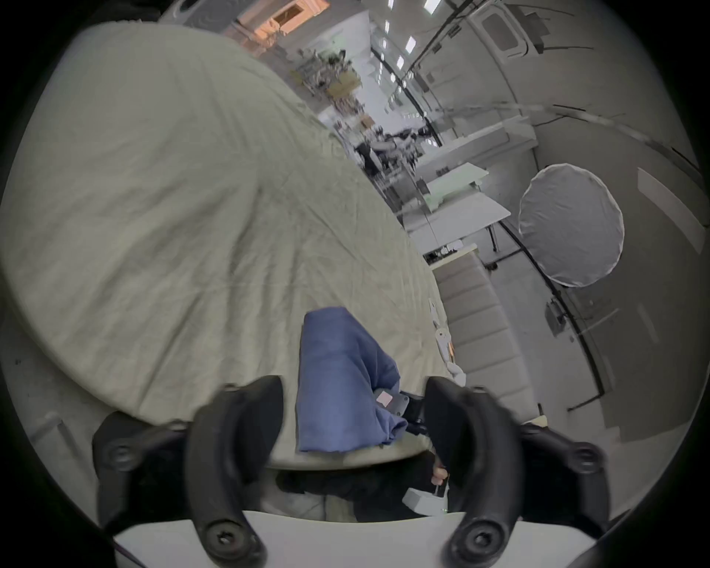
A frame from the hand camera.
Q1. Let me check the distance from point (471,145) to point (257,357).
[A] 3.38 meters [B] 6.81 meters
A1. [B] 6.81 meters

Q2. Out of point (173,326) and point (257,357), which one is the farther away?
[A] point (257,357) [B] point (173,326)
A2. [A] point (257,357)

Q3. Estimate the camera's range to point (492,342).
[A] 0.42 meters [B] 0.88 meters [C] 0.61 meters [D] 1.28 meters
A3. [B] 0.88 meters

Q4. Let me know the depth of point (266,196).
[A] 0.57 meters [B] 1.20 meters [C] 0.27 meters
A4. [C] 0.27 meters

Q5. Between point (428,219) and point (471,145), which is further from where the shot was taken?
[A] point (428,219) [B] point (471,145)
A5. [B] point (471,145)

